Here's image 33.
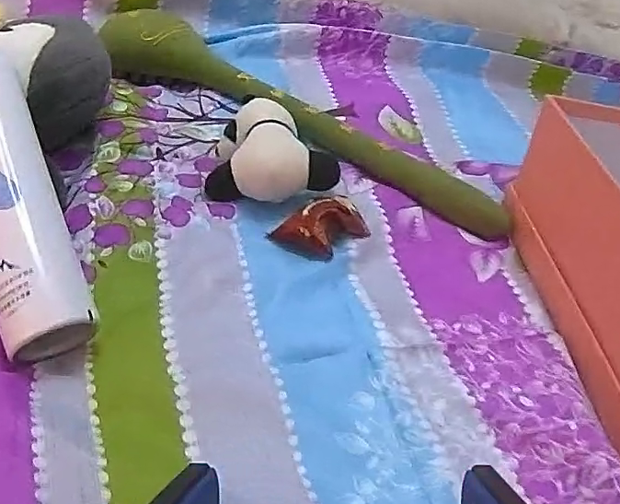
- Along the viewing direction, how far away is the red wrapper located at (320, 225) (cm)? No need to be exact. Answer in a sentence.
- That's 51 cm.
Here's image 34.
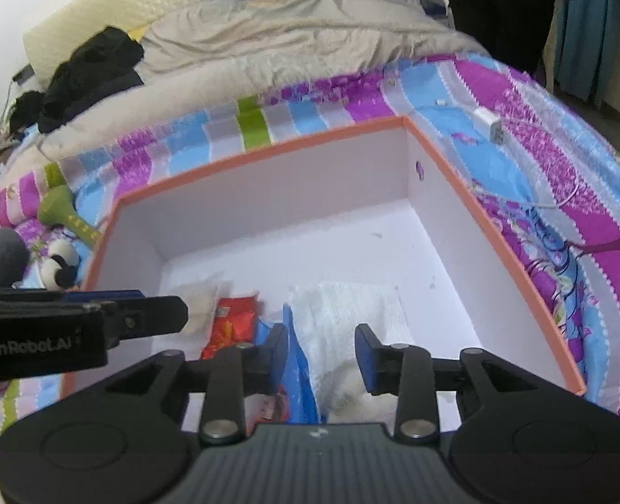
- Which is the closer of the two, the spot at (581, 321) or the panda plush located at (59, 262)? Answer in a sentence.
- The nearer one is the spot at (581, 321).
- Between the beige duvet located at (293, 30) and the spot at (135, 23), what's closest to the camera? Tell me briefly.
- The beige duvet located at (293, 30), I think.
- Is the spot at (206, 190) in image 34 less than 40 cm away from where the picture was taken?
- yes
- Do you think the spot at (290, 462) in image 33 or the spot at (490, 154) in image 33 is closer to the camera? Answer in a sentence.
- It's the spot at (290, 462) in image 33.
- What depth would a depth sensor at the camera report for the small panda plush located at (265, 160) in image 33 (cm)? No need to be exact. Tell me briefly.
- Around 51 cm.
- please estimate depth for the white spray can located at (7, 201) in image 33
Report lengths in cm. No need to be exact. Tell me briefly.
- About 39 cm.
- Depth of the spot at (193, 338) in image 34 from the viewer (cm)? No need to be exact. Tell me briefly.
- Close to 31 cm.
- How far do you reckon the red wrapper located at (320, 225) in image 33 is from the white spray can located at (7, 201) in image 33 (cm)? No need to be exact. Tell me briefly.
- Just about 22 cm.
